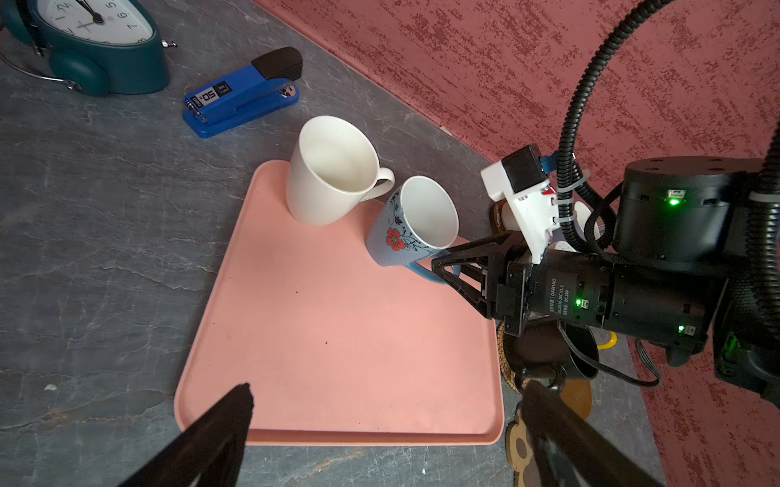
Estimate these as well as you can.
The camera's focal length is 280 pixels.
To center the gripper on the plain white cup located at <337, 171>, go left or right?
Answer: left
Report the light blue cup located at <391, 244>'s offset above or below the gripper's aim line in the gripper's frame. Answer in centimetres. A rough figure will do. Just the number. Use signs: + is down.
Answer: 6
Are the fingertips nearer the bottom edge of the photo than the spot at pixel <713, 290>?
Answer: Yes.
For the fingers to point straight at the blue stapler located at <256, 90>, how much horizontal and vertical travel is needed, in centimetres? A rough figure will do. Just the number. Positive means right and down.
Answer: [-15, -9]
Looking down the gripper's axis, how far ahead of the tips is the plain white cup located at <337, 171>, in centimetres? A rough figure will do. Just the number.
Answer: 26
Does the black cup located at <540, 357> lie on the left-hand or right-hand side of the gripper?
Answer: right
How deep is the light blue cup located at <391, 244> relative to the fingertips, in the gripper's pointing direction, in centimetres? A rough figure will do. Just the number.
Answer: 22
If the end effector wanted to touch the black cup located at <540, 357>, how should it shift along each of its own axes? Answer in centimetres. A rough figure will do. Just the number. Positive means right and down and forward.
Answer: [22, 22, 21]
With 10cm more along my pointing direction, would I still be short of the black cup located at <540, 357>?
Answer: Yes.
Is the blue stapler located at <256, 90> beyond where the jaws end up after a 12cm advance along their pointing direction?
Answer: Yes.
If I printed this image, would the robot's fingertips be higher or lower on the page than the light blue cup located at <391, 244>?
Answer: Lower.
